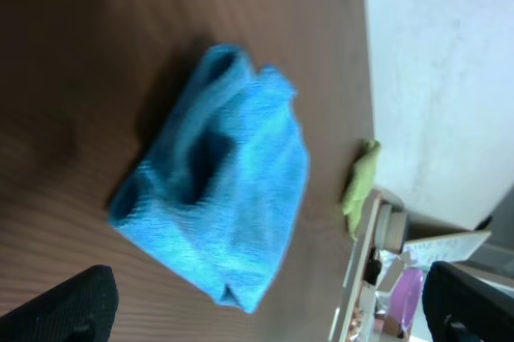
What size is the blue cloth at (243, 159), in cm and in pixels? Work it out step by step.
Physical size ≈ 12.4 cm
Opposite edges: (173, 270), (291, 86)
Size in pixels = √((291 − 173)² + (270 − 86)²) = 219 px
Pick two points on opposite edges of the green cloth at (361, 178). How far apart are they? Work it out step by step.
Physical size ≈ 19.6 cm
Opposite edges: (347, 224), (374, 140)
Size in pixels = √((374 − 347)² + (224 − 140)²) = 88 px
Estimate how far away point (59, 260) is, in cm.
13.6
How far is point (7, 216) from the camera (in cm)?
11.5
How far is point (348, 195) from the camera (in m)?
0.632
